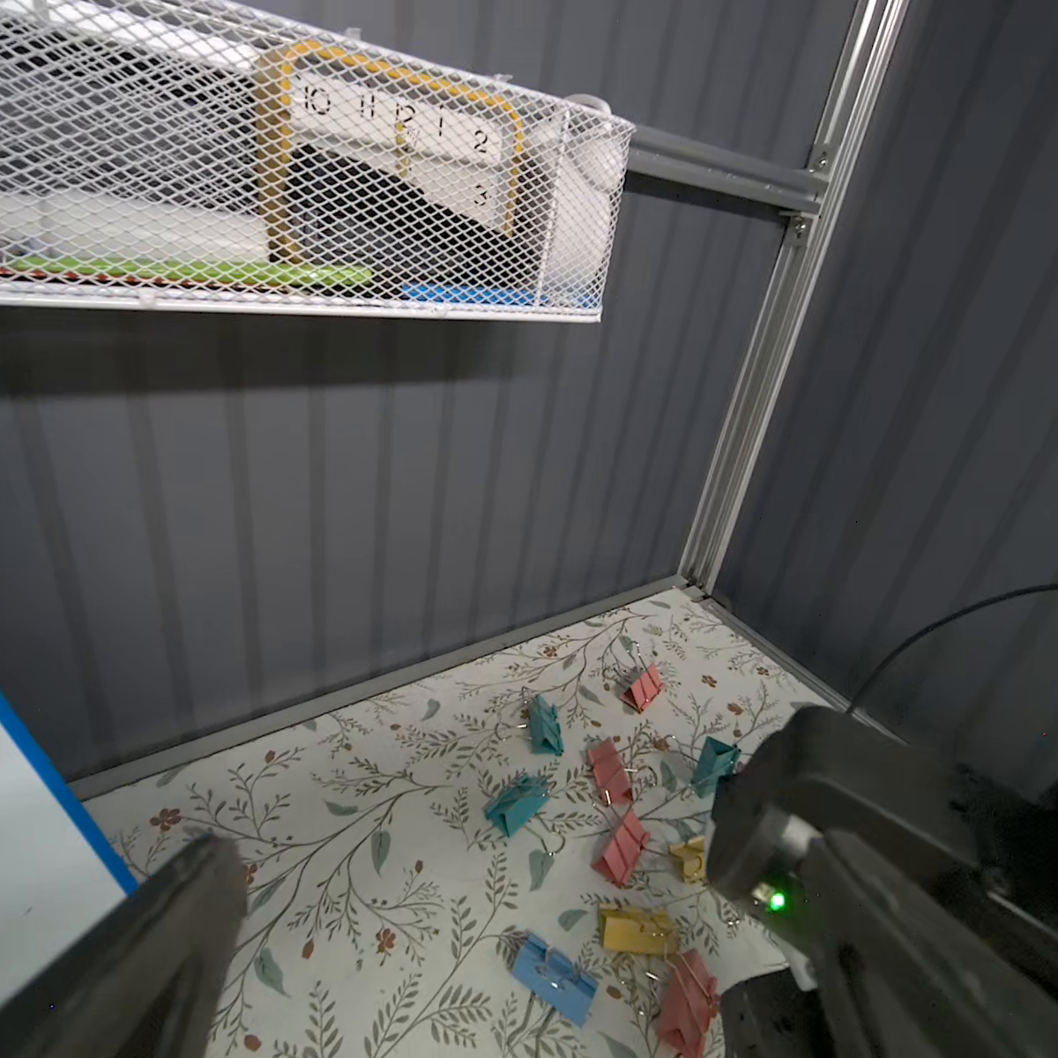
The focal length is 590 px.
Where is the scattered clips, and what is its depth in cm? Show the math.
Location: (622, 848)
Edges: (608, 879), (640, 823)
Apparent size = √((640 - 608)² + (879 - 823)²) = 64 px
Actual size ≈ 4.8 cm
Distance from the camera = focal length · actual size / apparent size = 590 · 4.8 / 64 = 44.2 cm
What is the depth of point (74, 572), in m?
0.400
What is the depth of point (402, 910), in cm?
40.0
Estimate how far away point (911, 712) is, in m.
0.661
